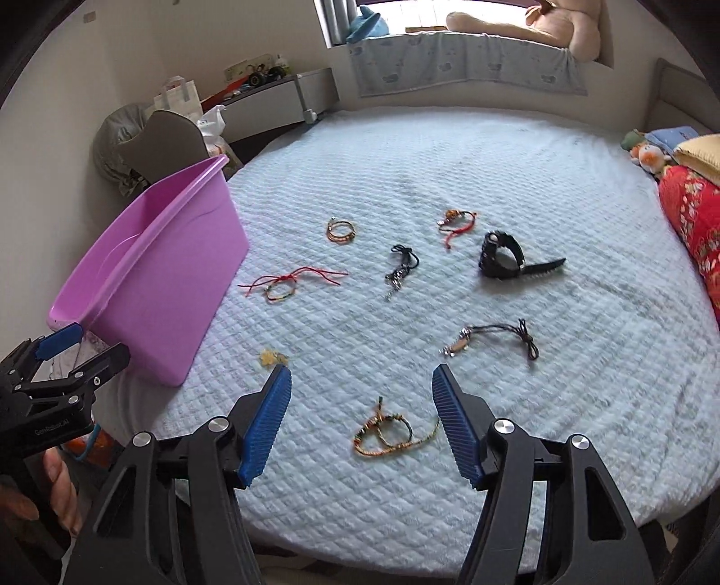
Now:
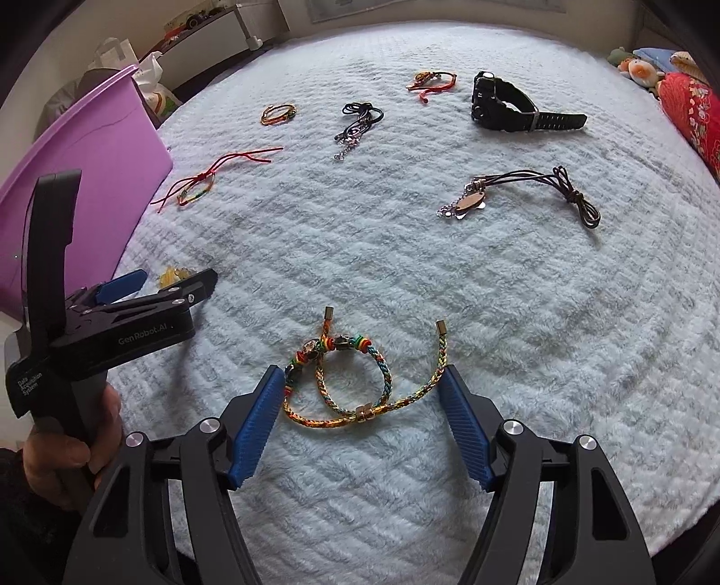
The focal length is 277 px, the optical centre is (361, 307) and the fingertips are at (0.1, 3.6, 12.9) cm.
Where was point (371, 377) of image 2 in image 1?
[398, 433]
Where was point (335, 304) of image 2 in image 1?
[383, 396]
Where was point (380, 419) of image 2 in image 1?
[405, 450]
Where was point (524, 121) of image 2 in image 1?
[512, 274]
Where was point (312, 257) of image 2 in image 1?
[370, 368]
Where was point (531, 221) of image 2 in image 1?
[493, 357]
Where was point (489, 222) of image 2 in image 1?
[467, 358]
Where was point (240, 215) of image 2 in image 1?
[323, 327]
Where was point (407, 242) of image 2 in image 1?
[421, 367]
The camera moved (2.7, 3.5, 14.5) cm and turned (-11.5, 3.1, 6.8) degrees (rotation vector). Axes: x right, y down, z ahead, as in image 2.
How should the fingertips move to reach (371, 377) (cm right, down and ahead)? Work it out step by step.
Match in image 1: (398, 433)
Lens distortion: too large to triangulate
Depth by eye ≈ 12.1 cm
Right of the camera ≈ 0.5 cm
Down from the camera ≈ 3.2 cm
From the fingertips = (right, down, depth) - fingertips = (0.5, 3.2, 12.1) - (0.1, 3.6, 12.9) = (0.4, -0.4, -0.8) cm
Would the fingertips close on that exact spot? yes
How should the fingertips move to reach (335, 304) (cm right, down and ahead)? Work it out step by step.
Match in image 1: (383, 396)
Lens distortion: small
With the camera's turn undone = (383, 396) rotated by (11.5, -3.1, -6.8) degrees = (374, 335)
Parallax in x = 374 - 335 = 39 px
Pixels from centre = 374 - 361 = 13 px
Depth = (focal length × move right - pixels from centre × move ahead) / parallax = (277 × 2.7 - 13 × 14.5) / 39 = (747.9 - 188.5) / 39 = 559.4 / 39 = 14.3 cm
Right of the camera = (x - centre x) × depth / focal length = (335 - 361) × 14.3 / 277 = -1.3 cm
Down from the camera = (y - centre y) × depth / focal length = (304 - 307) × 14.3 / 277 = -0.2 cm
From the fingertips = (right, down, depth) - fingertips = (-1.3, -0.2, 14.3) - (0.1, 3.6, 12.9) = (-1.4, -3.8, 1.4) cm
Would the fingertips close on that exact spot? no
